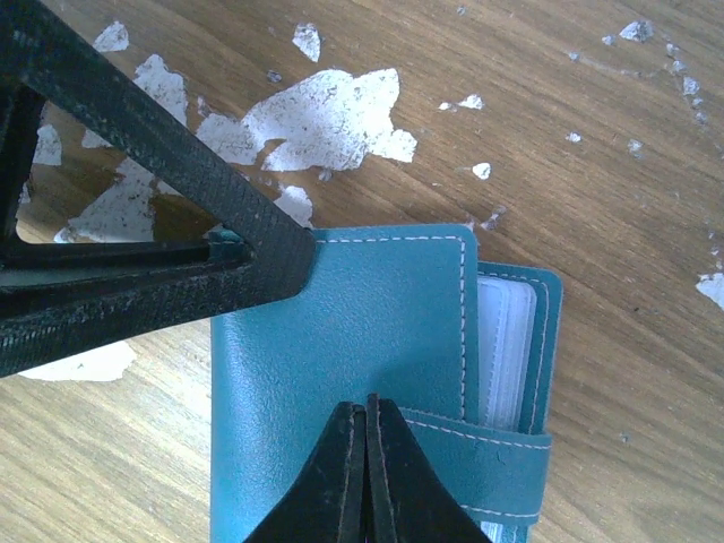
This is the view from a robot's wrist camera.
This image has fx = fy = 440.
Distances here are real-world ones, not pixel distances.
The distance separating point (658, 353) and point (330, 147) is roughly 10.2 centimetres.
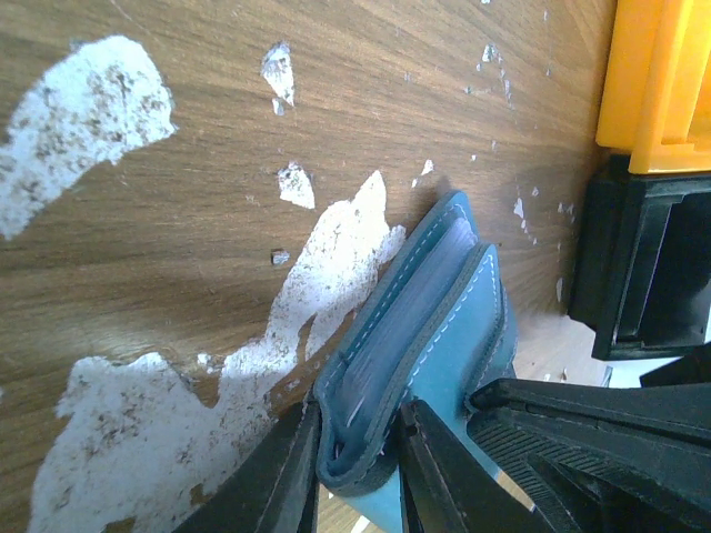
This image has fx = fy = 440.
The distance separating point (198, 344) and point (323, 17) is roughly 6.1 centimetres.
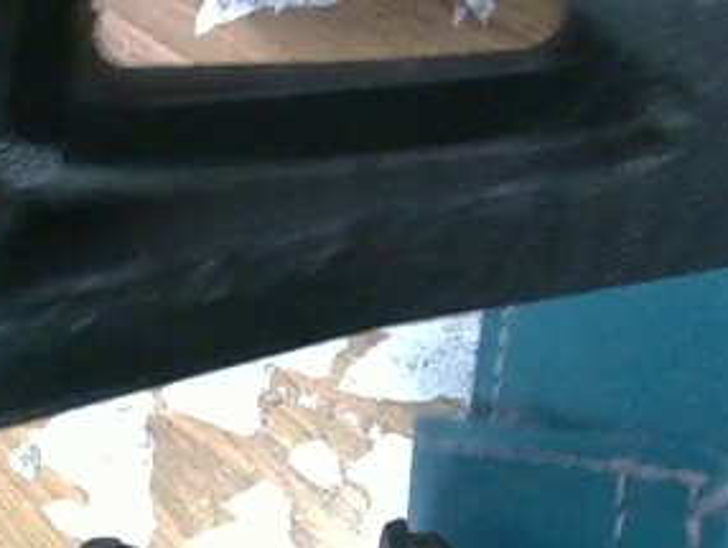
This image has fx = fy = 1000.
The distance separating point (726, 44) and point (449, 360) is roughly 6.9 centimetres.
